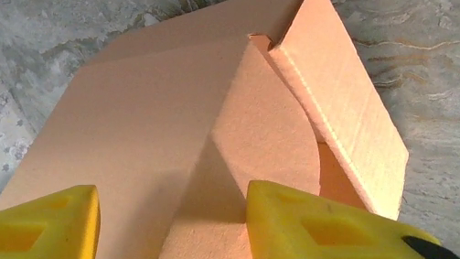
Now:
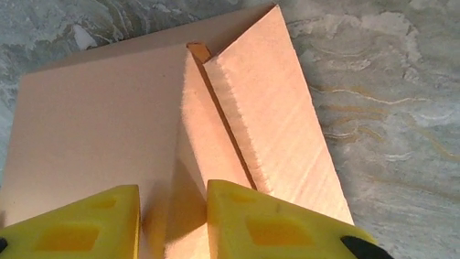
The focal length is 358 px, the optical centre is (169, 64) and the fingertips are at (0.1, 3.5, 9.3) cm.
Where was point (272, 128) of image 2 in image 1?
[329, 88]
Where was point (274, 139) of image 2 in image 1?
[333, 97]
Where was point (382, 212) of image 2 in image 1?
[429, 148]
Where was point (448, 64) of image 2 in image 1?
out of view
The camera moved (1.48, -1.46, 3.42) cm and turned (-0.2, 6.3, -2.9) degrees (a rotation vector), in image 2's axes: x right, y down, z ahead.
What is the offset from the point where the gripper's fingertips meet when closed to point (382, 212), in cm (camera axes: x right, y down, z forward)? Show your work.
Match in image 1: (429, 148)
Lens distortion: small
With the camera's turn undone = (429, 148) rotated by (0.2, -6.3, 2.9) degrees = (369, 152)
Disparity in y = 152 - 212 = -60 px
Pixels from centre = 152 - 64 = 88 px
Depth = (focal length * move down - pixels from centre * move ahead) / disparity = (358 * (-1.46) - 88 * 3.42) / (-60) = (-522.68 - 300.96) / (-60) = -823.64 / (-60) = 13.7 cm
Right of the camera ~ 8.3 cm
Down from the camera ~ 5.7 cm
Offset = (right, down, depth) - fingertips = (8.3, 5.7, 13.7) - (0.1, 3.5, 9.3) = (8.2, 2.2, 4.4) cm
Between the fingers? no
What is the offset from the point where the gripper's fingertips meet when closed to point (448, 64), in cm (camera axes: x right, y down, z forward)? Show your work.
Match in image 1: out of view, so can't triangulate
Estimated depth ~ 9.9 cm
Right of the camera = (x - centre x) * depth / focal length = (448 - 169) * 9.9 / 358 = 7.7 cm
Down from the camera = (y - centre y) * depth / focal length = (64 - 64) * 9.9 / 358 = 0.0 cm
Offset = (right, down, depth) - fingertips = (7.7, 0.0, 9.9) - (0.1, 3.5, 9.3) = (7.6, -3.5, 0.6) cm
Between the fingers? no
